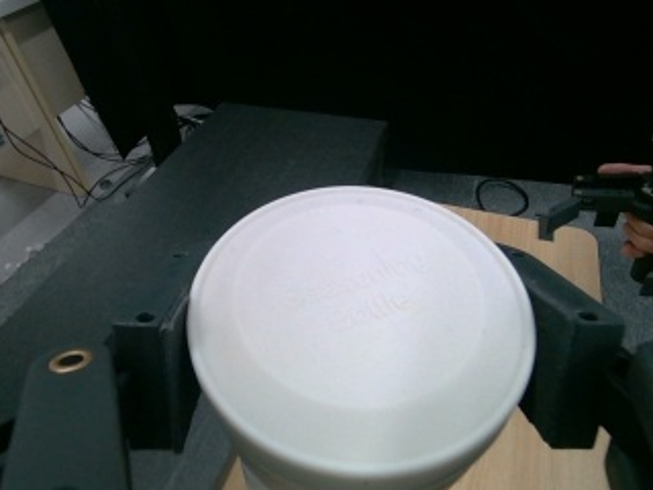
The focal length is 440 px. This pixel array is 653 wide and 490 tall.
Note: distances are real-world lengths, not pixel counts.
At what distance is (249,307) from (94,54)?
1.59 meters

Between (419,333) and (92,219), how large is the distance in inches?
75.05

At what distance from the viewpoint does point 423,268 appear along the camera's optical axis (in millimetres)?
90

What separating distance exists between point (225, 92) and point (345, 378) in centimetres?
152.3

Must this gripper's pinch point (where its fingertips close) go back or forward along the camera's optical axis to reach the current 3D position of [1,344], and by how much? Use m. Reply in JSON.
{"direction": "forward", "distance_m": 0.154}

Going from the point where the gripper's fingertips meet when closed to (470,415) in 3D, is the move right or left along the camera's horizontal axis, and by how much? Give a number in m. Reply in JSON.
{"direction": "right", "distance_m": 0.020}

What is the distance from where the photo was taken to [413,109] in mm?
1237

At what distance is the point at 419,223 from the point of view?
3.87 inches

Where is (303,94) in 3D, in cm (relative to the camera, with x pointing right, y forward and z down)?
(-7.3, 134.1, -45.6)

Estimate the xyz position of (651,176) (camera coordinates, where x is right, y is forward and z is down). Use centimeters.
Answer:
(34.5, 49.4, -7.3)

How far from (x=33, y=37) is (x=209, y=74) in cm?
63.2

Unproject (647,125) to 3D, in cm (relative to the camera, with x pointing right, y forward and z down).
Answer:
(72.9, 105.5, -27.2)

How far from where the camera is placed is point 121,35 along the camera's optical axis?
1.32 metres

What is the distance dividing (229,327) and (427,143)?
128.6cm

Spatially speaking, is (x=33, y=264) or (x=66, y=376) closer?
(x=66, y=376)

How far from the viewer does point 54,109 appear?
1.58m

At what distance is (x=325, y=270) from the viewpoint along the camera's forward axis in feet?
0.29

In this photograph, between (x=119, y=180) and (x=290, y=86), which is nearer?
(x=290, y=86)

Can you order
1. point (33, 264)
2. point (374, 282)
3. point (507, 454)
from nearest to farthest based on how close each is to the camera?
point (374, 282)
point (507, 454)
point (33, 264)

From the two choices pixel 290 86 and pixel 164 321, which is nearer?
pixel 164 321

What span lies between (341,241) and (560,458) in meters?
0.51

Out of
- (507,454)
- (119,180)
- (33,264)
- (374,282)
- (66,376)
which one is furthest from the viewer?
(119,180)

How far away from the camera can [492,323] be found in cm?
8.2

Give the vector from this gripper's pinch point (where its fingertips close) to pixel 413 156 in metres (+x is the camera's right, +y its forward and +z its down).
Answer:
(0.254, 1.227, -0.271)

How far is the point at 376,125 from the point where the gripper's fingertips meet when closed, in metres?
0.33

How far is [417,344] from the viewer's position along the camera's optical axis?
8.0cm

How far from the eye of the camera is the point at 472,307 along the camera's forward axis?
0.277 ft
